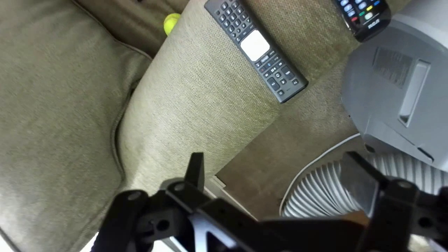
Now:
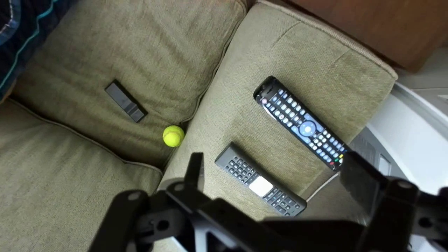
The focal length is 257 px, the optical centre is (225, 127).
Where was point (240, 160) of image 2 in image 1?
[235, 3]
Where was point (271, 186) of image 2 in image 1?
[268, 47]
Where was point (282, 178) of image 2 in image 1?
[284, 46]
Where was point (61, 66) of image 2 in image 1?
out of view
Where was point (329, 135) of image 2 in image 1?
out of view
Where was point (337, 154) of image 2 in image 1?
[364, 8]
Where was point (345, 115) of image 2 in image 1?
out of view
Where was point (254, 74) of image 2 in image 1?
out of view
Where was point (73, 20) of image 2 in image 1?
out of view
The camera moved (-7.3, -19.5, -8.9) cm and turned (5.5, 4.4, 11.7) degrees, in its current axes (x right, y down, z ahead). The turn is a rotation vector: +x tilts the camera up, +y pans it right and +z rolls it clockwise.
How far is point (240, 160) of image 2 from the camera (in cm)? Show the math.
Same point in image 1: (235, 3)
Lens distortion: small
With the camera's turn undone = (235, 3) rotated by (-5.5, -4.4, -11.7) degrees = (193, 34)
Parallax in y = 34 − 160 = -126 px
Pixels from centre = 34 − 127 = -93 px
Depth = (focal length × move down − pixels from centre × move ahead) / parallax = (257 × (-19.5) − (-93) × (-8.9)) / (-126) = (-5011.5 − 827.7) / (-126) = -5839.2 / (-126) = 46.3 cm
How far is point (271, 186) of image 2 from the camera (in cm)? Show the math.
Same point in image 1: (268, 47)
Lens distortion: small
With the camera's turn undone = (268, 47) rotated by (-5.5, -4.4, -11.7) degrees = (233, 69)
Parallax in y = 69 − 186 = -117 px
Pixels from centre = 69 − 127 = -58 px
Depth = (focal length × move down − pixels from centre × move ahead) / parallax = (257 × (-19.5) − (-58) × (-8.9)) / (-117) = (-5011.5 − 516.2) / (-117) = -5527.7 / (-117) = 47.2 cm
